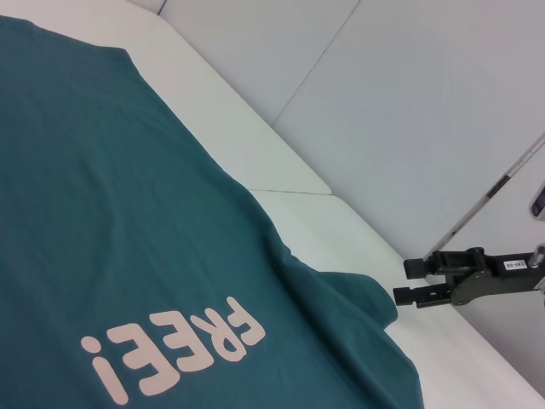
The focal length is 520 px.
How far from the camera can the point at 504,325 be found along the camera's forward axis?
0.778 m

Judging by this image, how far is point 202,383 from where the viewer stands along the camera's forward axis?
35.8 cm

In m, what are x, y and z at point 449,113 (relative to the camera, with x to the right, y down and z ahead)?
(0.278, -0.143, 0.797)

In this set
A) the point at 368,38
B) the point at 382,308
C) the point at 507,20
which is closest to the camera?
the point at 382,308

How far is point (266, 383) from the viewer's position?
0.398 meters

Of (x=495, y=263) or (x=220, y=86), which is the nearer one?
(x=495, y=263)

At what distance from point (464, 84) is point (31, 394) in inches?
28.10

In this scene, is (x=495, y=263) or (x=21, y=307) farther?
(x=495, y=263)

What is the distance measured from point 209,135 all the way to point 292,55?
0.945ft

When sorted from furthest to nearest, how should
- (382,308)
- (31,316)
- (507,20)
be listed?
(507,20)
(382,308)
(31,316)

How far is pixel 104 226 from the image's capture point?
0.427 meters

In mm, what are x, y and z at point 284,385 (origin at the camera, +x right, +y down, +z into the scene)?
(14, 140, 409)

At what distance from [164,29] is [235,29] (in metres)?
0.148

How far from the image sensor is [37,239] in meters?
0.369

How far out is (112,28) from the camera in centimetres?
84.4

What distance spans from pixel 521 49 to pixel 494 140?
129 mm

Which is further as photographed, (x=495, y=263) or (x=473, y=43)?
(x=473, y=43)

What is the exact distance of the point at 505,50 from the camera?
2.453 ft

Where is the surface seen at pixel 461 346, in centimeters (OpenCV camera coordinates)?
(26.1, 18.5, 69.9)

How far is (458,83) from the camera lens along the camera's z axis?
78.5cm

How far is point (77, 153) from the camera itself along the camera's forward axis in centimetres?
48.9

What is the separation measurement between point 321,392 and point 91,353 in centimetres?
19.7

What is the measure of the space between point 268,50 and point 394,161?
32.0 cm
